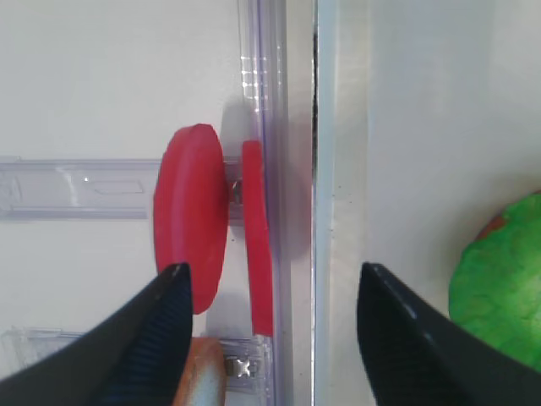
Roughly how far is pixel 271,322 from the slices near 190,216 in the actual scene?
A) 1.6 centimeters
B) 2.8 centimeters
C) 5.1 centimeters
C)
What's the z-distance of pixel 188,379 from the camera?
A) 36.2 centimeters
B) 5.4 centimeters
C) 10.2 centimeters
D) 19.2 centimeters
D)
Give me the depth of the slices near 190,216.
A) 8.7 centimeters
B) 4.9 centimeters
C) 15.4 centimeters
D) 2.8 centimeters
C)
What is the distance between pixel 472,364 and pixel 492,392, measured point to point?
1.0 centimeters
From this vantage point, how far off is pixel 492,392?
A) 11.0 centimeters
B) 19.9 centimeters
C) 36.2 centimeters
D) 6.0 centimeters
D)
